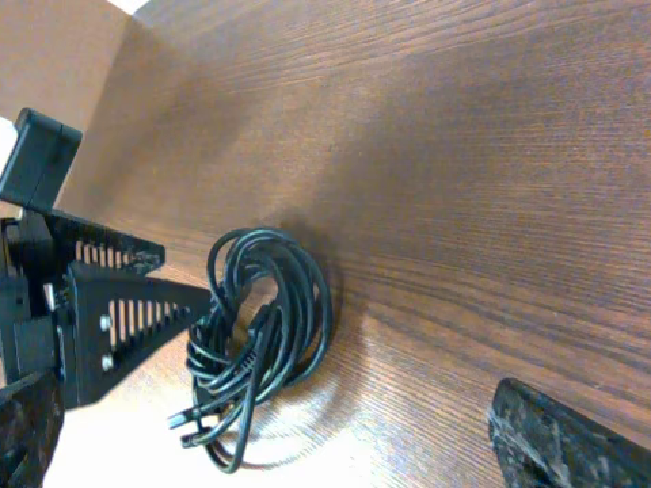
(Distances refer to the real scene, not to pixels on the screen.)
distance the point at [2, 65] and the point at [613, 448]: 91.3 cm.
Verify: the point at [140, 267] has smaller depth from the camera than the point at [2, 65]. Yep.
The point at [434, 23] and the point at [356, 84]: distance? 6.1 cm.
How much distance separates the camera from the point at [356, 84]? 30.6 cm.
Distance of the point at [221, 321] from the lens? 29.6 cm.
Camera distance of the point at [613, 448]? 7.0 cm.
